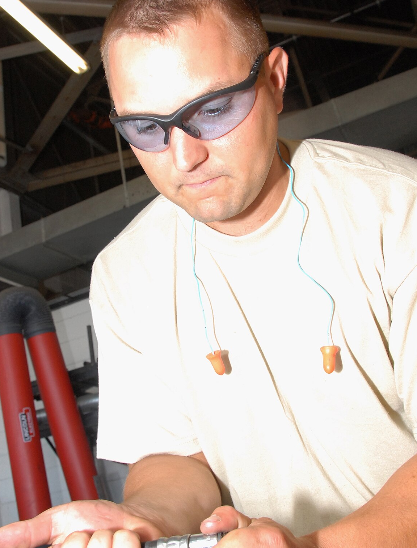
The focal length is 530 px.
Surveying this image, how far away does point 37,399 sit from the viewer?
4076 millimetres

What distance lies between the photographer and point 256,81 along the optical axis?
43.1 inches

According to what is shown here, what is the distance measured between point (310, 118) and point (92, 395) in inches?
100

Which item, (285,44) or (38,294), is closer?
(38,294)

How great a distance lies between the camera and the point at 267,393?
1189 mm

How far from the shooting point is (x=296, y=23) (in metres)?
3.96

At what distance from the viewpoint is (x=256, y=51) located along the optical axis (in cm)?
114

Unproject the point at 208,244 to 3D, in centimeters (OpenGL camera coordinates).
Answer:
(0, 7, -128)

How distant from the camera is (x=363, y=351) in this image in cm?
113

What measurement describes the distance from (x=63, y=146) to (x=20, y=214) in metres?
0.98

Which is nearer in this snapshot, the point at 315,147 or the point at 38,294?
the point at 315,147

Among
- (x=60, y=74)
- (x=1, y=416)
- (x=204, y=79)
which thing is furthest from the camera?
(x=60, y=74)

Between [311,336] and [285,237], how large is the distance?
23 cm

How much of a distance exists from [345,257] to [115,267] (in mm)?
586

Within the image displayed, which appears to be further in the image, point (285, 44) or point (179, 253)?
point (285, 44)

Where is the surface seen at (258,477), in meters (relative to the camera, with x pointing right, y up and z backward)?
(0.12, -0.48, -1.23)

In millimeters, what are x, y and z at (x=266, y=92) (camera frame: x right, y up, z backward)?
(124, 387, -1167)

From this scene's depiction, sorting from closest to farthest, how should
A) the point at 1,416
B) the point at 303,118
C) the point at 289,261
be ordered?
the point at 289,261 < the point at 303,118 < the point at 1,416

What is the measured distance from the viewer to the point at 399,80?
3580 millimetres

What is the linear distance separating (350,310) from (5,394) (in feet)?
10.3

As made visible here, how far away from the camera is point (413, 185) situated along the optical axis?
109 cm

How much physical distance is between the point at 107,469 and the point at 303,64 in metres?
4.55

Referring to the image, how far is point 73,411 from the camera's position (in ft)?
12.2
